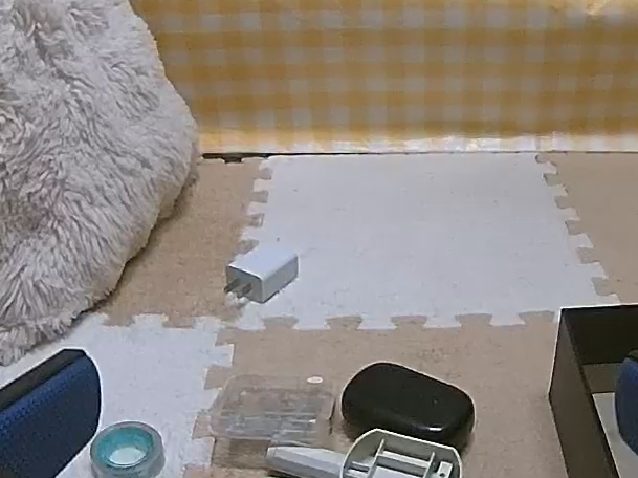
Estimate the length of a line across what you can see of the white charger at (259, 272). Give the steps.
Actual size ≈ 5.8 cm
Edge pixels: (231, 293), (292, 250)
Size in the image = √((292 - 231)² + (293 - 250)²) = 75 px
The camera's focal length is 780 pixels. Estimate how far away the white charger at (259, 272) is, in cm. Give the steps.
Depth = focal length · actual size / size in the image = 780 · 5.8 / 75 = 60.3 cm
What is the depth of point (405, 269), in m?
0.63
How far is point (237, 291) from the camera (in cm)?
59.1
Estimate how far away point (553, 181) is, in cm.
76.0
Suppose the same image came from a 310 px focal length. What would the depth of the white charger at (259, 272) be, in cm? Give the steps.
Depth = focal length · actual size / size in the image = 310 · 5.8 / 75 = 24.0 cm
